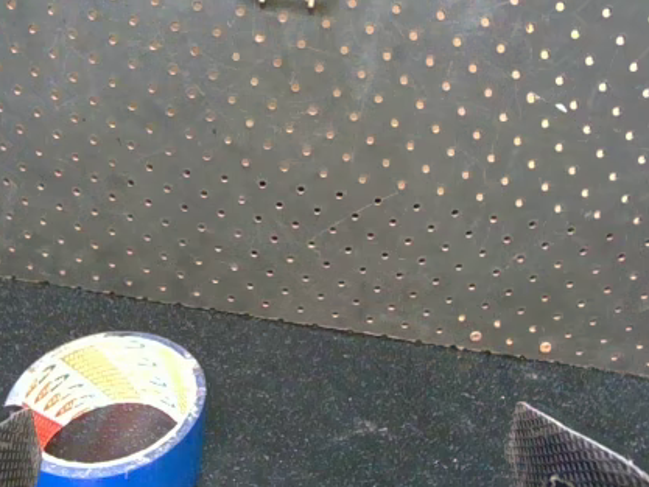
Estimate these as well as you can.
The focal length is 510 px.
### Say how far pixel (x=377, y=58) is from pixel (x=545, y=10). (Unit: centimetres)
9.4 centimetres

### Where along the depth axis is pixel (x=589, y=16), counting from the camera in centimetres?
29.9 centimetres

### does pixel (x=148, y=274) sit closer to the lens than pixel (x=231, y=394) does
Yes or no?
no

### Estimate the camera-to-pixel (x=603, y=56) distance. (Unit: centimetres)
30.7 centimetres

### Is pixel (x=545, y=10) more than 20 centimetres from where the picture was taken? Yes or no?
yes

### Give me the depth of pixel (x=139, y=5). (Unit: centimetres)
29.5 centimetres

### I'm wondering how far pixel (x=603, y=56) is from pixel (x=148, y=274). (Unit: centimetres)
32.1 centimetres

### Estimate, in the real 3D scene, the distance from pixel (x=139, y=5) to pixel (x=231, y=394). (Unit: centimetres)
24.0 centimetres

